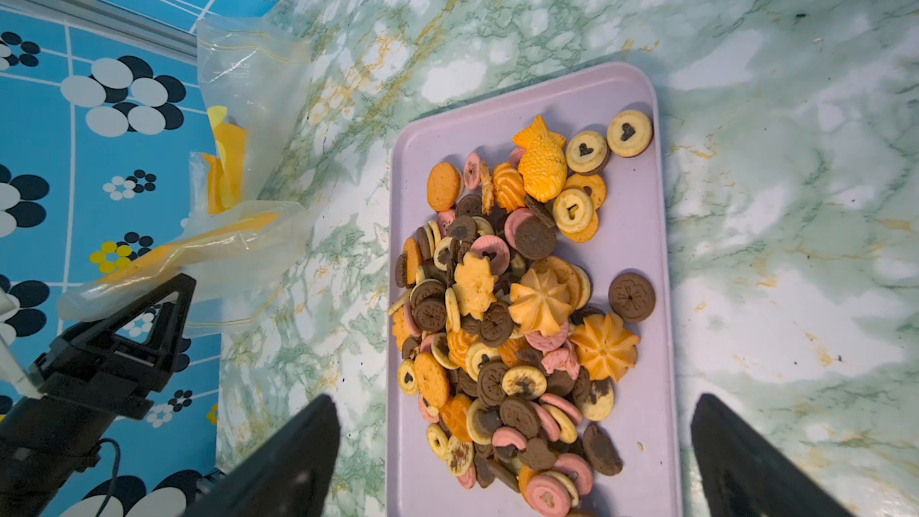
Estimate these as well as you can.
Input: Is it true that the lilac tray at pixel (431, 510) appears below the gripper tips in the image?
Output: yes
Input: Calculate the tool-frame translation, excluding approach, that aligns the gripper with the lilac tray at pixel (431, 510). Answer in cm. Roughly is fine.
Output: 7 cm left, then 28 cm down
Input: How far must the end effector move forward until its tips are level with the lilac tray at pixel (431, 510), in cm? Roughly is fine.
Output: 11 cm
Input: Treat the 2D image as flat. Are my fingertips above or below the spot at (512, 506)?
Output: above
